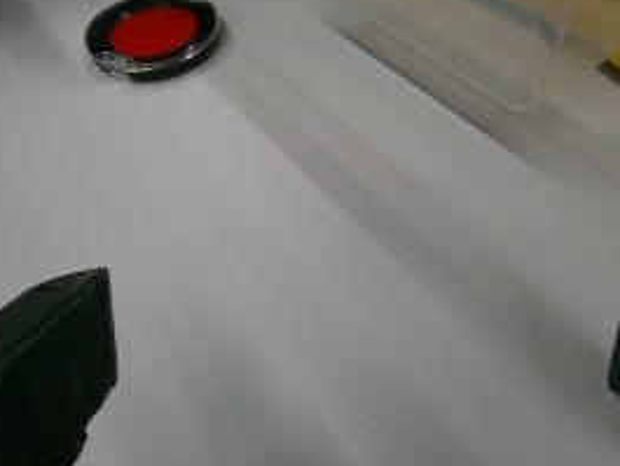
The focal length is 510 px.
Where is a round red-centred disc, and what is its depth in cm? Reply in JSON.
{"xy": [155, 29], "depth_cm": 23.1}
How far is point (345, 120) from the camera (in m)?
0.20
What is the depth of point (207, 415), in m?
0.14
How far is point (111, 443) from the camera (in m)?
0.14
